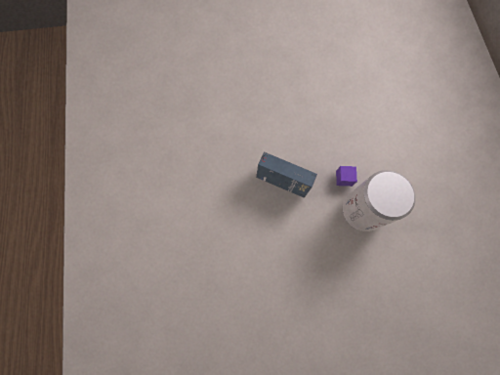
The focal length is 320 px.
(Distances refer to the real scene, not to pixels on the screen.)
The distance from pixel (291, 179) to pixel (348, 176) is 11.0 centimetres.
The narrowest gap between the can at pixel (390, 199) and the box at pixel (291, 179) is 6.5 centimetres.
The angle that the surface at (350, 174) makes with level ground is 0°.
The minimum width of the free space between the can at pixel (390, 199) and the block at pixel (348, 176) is 0.9 centimetres.
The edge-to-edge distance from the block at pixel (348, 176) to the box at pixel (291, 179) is 4.9 centimetres.
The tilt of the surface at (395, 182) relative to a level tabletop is 0°.
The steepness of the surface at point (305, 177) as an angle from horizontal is 1°.
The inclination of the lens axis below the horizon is 73°.
